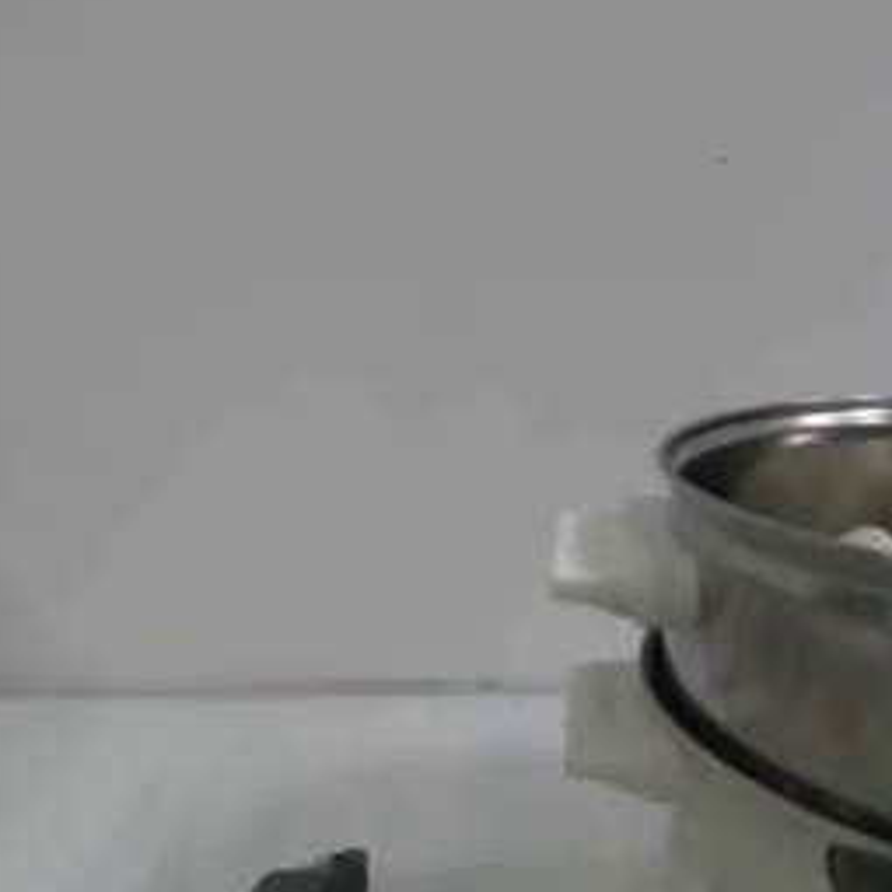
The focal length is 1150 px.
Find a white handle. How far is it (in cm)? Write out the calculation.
Pixel: (620, 568)
Endpoints: (554, 561), (690, 561)
Span in pixels = 690 - 554 = 136 px
Real span ~ 4.2 cm
Depth = focal length * real span / span in pixels = 1150 * 4.2 / 136 = 35.5 cm
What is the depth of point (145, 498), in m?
0.69
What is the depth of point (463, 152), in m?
0.64
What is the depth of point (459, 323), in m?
0.66
